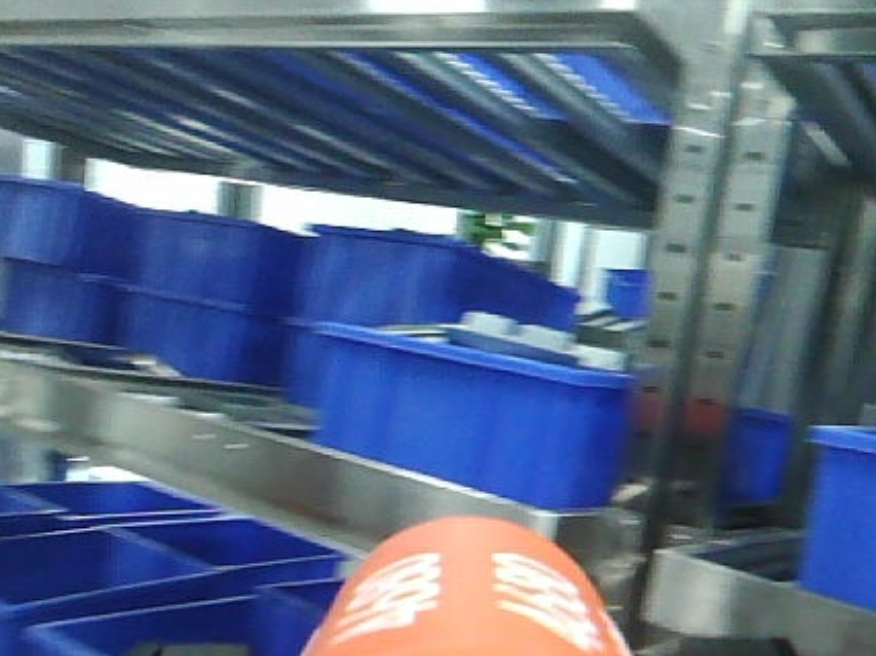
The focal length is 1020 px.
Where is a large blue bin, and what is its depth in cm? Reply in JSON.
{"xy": [506, 426], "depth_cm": 112.5}
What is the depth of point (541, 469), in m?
1.105
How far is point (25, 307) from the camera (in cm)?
225.5
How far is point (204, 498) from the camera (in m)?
1.222
